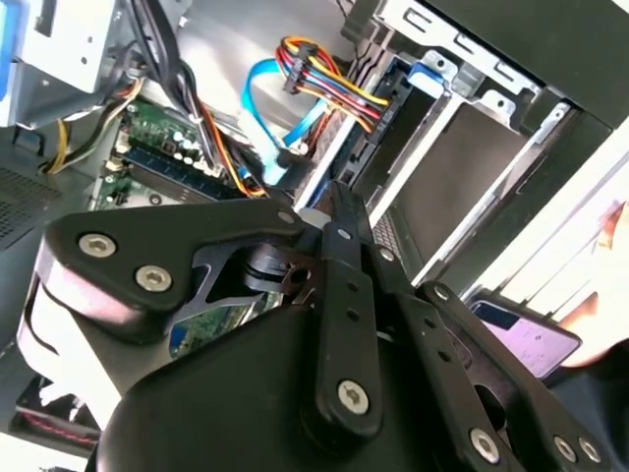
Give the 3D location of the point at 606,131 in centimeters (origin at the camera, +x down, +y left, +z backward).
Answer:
(-4.6, -13.3, -17.4)

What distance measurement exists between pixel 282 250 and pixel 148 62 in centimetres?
19.2

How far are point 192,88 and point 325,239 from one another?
19.6 cm

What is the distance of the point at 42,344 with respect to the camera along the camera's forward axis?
0.076m

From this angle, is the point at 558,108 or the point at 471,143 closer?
the point at 558,108

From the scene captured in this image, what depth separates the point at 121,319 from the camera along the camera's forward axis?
0.067 meters

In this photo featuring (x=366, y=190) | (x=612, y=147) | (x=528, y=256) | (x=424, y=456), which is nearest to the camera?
(x=424, y=456)

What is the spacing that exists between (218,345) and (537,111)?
17.6 cm

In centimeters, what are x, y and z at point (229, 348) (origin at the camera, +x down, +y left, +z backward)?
(2.1, 1.5, -7.1)

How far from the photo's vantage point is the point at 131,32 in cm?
24.0

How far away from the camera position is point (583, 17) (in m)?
0.154

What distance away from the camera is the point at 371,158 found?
0.673 ft

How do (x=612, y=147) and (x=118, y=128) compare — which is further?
(x=612, y=147)

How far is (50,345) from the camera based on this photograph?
0.076 metres

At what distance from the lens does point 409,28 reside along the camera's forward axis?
0.160m

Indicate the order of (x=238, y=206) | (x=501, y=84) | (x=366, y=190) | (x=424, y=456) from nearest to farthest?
(x=424, y=456)
(x=238, y=206)
(x=501, y=84)
(x=366, y=190)

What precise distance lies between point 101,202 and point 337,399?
374 mm

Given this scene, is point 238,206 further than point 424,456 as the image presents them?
Yes

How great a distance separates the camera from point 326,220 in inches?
5.14

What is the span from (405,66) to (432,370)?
0.155 metres

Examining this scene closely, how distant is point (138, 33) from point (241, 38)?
115 mm

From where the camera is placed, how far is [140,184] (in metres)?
0.358

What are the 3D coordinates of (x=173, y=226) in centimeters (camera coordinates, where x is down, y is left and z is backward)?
(-0.2, 3.1, -8.7)
